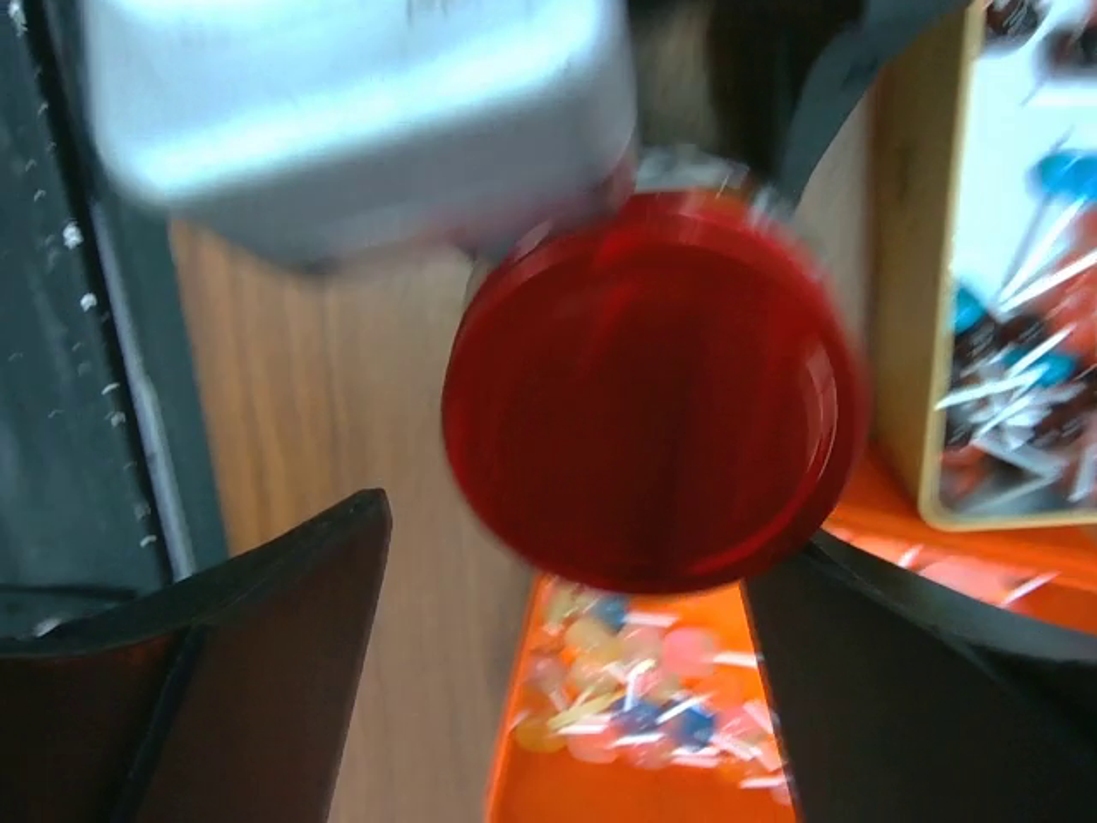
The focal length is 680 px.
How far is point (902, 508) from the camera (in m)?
0.201
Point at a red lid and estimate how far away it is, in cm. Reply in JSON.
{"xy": [657, 410], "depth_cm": 9.3}
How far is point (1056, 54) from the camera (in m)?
0.181
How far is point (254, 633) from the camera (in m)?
0.092
